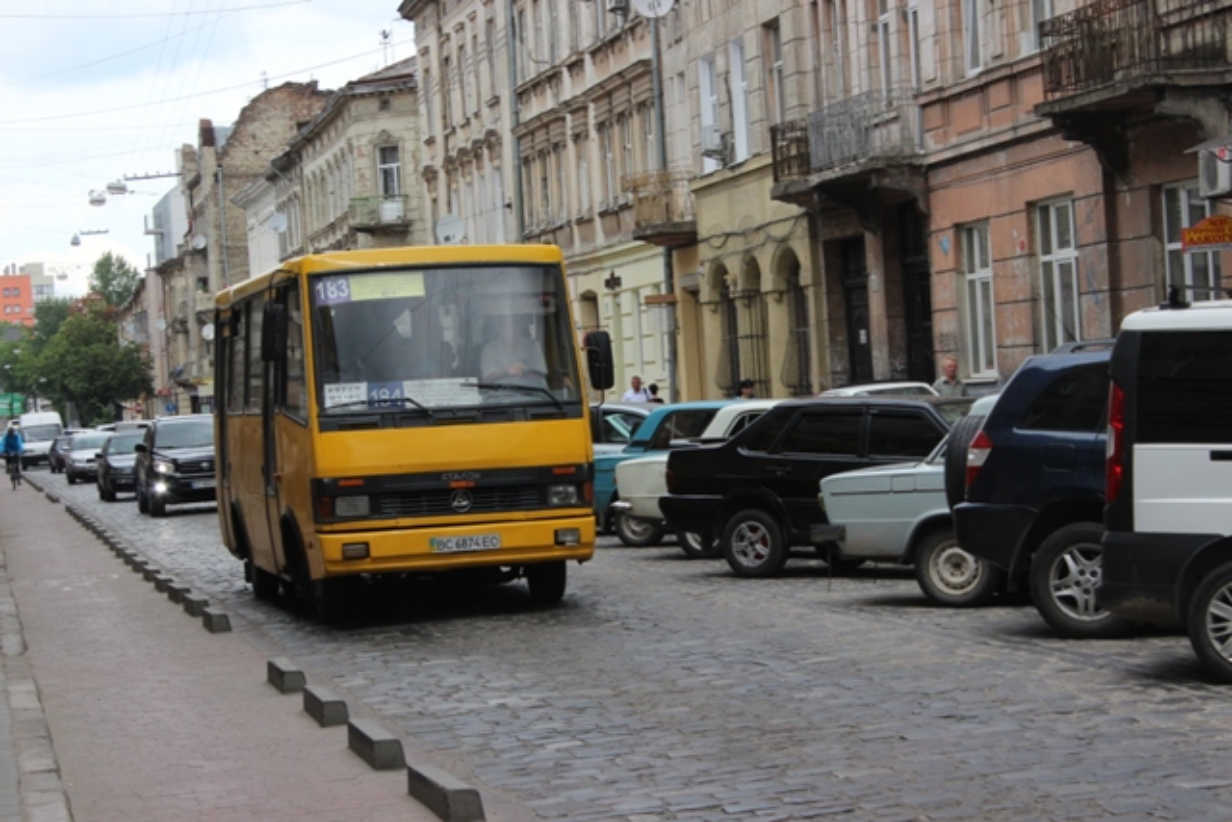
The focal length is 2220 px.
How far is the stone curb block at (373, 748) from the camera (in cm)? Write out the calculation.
Edge pixels: (347, 724), (405, 765)
Actual span ≈ 31.6 cm
Span in the image = √((405 - 347)² + (765 - 724)²) = 71 px
Distance = focal length · actual span / span in the image = 2220 · 31.6 / 71 = 988.1 cm
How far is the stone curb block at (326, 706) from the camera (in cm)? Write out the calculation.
Edge pixels: (302, 693), (349, 718)
Actual span ≈ 27.1 cm
Span in the image = √((349 - 302)² + (718 - 693)²) = 53 px
Distance = focal length · actual span / span in the image = 2220 · 27.1 / 53 = 1135.1 cm
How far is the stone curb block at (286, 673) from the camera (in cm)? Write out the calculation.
Edge pixels: (266, 675), (305, 675)
Actual span ≈ 22.6 cm
Span in the image = 305 - 266 = 39 px
Distance = focal length · actual span / span in the image = 2220 · 22.6 / 39 = 1286.5 cm
